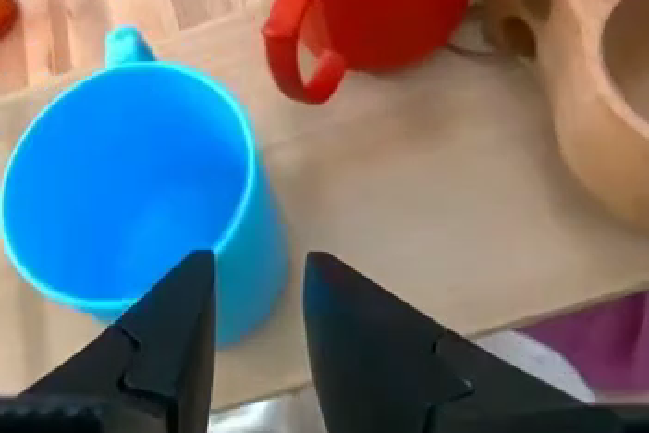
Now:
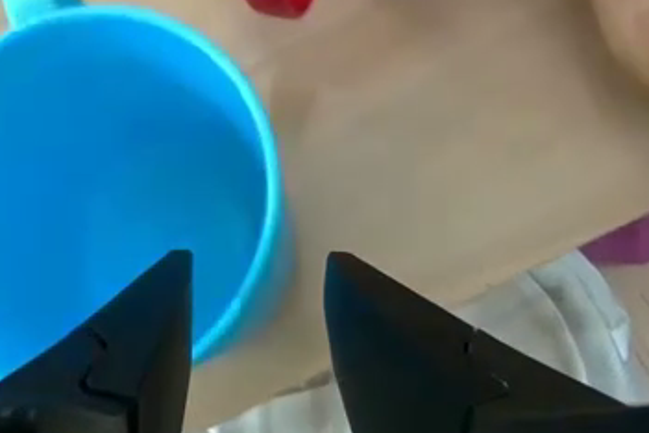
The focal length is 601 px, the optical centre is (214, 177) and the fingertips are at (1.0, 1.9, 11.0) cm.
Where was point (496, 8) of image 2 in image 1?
[482, 125]
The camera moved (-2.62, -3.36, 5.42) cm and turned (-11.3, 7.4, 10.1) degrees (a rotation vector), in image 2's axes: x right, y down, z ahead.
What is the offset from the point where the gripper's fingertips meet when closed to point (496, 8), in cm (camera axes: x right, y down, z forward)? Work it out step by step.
Same point in image 1: (482, 125)
Lens distortion: small
Corrected for the turn = (482, 125) rotated by (11.3, -7.4, -10.1) degrees = (380, -32)
Shift in x = 380 − 496 = -116 px
Pixels from centre = 380 − 214 = 166 px
Depth = (focal length × move right − pixels from centre × move ahead) / shift = (601 × (-2.62) − 166 × 5.42) / (-116) = (-1574.62 − 899.72) / (-116) = -2474.34 / (-116) = 21.3 cm
Right of the camera ≈ 10.1 cm
Down from the camera ≈ -6.1 cm
From the fingertips = (right, down, depth) − fingertips = (10.1, -6.1, 21.3) − (1.0, 1.9, 11.0) = (9.1, -8.0, 10.3) cm
Between the fingers? no
